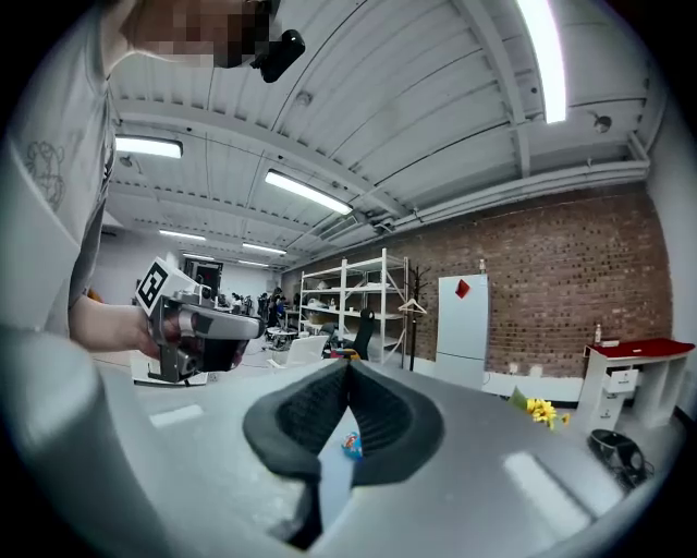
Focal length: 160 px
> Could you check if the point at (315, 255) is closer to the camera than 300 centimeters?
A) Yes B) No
B
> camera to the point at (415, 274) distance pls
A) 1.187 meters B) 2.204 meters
B
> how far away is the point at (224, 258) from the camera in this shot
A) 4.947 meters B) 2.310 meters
A
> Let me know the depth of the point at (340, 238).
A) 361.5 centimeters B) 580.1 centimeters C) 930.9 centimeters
A
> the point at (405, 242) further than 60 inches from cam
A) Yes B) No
A
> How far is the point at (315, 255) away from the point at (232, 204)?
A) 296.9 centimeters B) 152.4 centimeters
A
